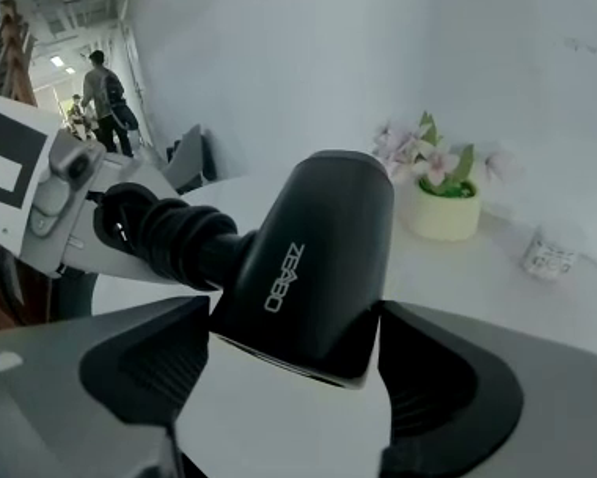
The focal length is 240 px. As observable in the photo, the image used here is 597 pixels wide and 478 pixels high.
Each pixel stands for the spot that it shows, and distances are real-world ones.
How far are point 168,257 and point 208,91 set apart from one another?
114.5 cm

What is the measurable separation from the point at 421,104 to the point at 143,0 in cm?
220.7

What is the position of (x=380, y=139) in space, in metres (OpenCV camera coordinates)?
(0.141, -0.163, 0.360)

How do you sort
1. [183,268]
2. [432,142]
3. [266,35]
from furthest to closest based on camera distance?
[266,35] > [432,142] > [183,268]

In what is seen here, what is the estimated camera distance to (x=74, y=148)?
0.390ft

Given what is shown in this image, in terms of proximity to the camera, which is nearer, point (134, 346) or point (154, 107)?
point (134, 346)

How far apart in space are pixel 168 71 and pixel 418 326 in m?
1.878

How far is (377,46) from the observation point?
34.2cm

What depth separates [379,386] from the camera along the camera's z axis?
9.05 inches

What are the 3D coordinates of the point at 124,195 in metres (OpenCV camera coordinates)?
(-0.133, -0.027, 0.155)

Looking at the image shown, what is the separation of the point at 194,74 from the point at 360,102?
3.371ft

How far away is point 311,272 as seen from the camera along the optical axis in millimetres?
102

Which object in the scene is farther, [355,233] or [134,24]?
[134,24]

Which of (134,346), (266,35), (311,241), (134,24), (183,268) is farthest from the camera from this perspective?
(134,24)

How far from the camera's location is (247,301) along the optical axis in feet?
0.337

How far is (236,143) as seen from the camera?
3.246ft

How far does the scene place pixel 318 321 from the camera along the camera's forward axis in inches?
3.79

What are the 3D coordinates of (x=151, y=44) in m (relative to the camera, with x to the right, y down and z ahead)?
(-1.191, -1.467, 1.273)

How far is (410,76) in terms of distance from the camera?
339mm

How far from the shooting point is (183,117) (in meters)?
1.414

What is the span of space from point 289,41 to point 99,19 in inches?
166.17

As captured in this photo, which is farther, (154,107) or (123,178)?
(154,107)

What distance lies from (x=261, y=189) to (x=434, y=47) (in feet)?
1.525
